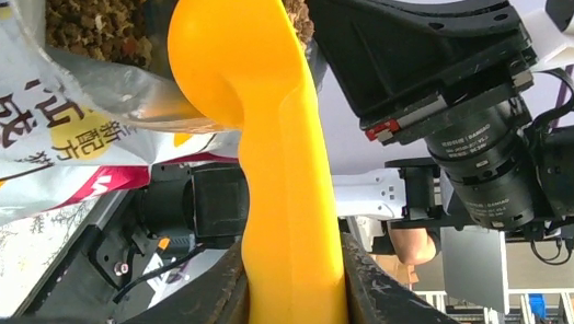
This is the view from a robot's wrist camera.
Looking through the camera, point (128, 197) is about 51.1 cm away.
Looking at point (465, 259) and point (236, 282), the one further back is point (465, 259).
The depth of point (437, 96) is 25.7 cm.
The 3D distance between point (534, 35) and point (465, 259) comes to 89.4 cm.
